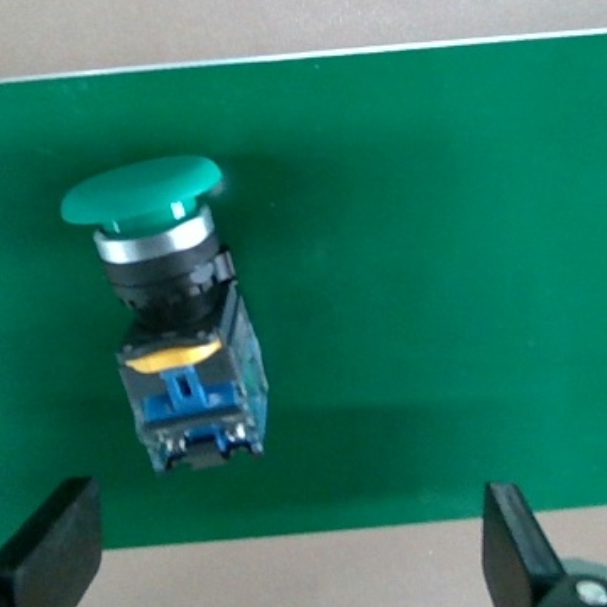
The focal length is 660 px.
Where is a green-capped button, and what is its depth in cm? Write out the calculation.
Pixel: (136, 200)
Edges: (62, 219), (220, 179)
Span in the image = sqrt((220 - 62)**2 + (219 - 179)**2) = 163 px
True span ~ 4.0 cm
Depth = focal length * true span / span in the image = 660 * 4.0 / 163 = 16.2 cm
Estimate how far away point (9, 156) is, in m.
0.17
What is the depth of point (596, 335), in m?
0.20
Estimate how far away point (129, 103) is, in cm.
17.1
